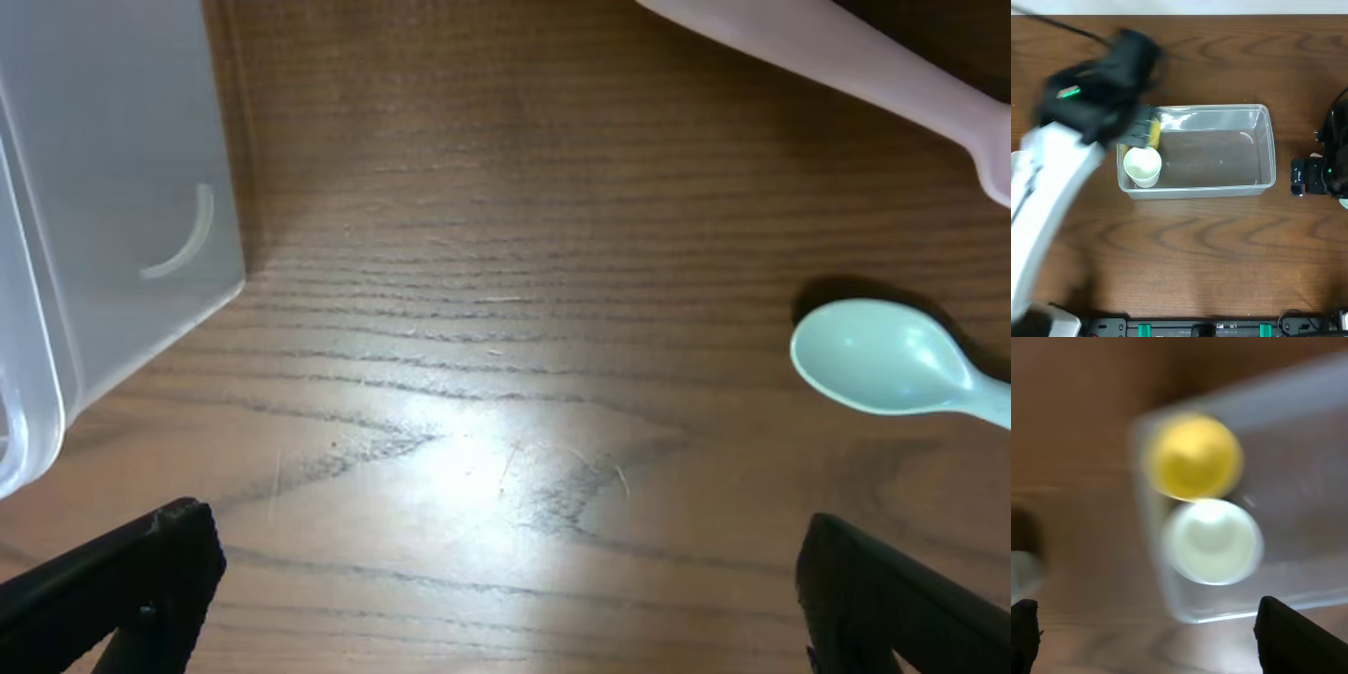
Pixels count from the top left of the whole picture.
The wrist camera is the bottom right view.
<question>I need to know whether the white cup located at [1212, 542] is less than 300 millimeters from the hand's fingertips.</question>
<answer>Yes</answer>
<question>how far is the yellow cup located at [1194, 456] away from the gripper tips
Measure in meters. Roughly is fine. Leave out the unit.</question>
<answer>0.22</answer>
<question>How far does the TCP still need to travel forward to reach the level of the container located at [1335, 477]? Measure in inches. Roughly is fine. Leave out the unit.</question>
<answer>10</answer>
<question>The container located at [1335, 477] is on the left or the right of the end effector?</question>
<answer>right</answer>
